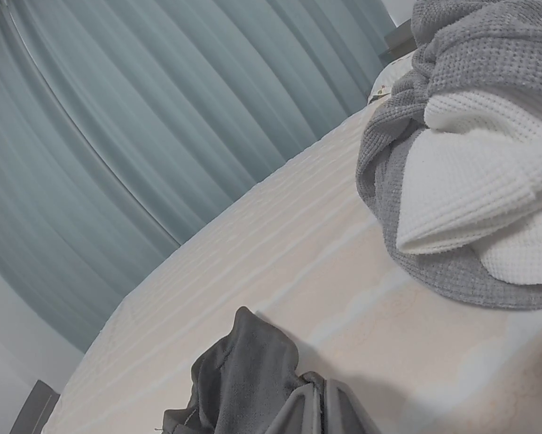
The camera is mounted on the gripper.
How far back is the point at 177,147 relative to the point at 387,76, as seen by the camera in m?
about 0.526 meters
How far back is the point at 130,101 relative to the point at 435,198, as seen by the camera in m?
about 1.123 meters
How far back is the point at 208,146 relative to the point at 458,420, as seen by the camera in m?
about 1.227 meters
